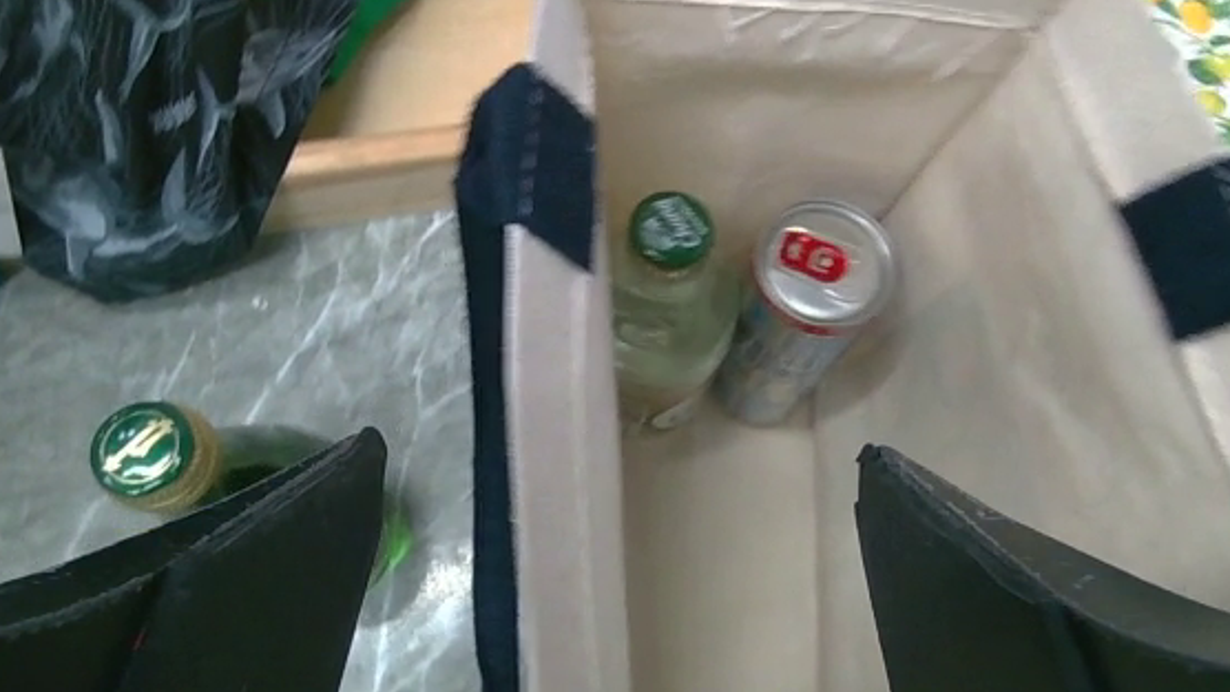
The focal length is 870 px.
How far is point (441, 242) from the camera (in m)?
0.446
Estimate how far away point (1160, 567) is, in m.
0.214
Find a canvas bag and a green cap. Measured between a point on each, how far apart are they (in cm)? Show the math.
Canvas bag: at (1091, 357), depth ~ 23.1 cm
Green cap: at (669, 231), depth ~ 27.0 cm
Difference across the image ~ 12.0 cm
Depth difference = 27.0 - 23.1 = 3.9 cm
Straight-line distance = sqrt(difference across the image**2 + depth difference**2) = sqrt(12.0**2 + 3.9**2) = 12.6 cm
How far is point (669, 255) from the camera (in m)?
0.269
